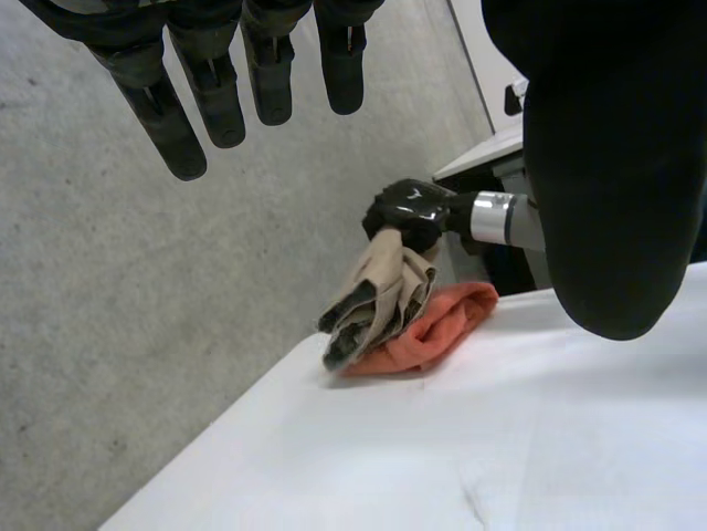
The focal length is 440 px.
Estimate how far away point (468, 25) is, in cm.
217.4
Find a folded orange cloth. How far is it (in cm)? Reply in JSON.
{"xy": [442, 325], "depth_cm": 58.7}
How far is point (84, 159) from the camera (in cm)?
66.5
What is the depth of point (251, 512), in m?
0.465
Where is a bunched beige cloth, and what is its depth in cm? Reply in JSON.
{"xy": [376, 300], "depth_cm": 54.5}
